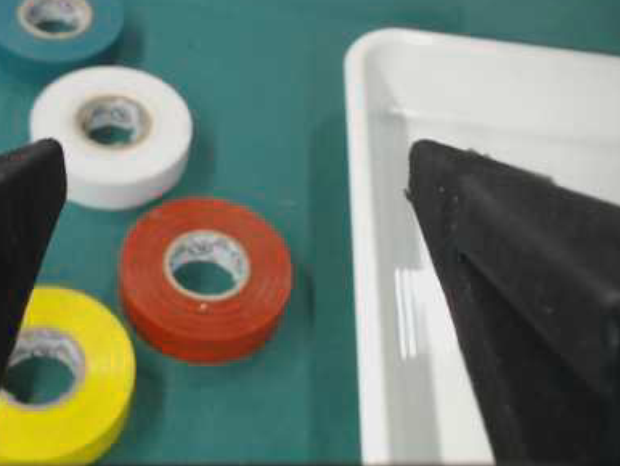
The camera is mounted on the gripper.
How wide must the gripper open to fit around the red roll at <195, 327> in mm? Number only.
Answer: 70
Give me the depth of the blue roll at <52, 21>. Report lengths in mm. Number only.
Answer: 535
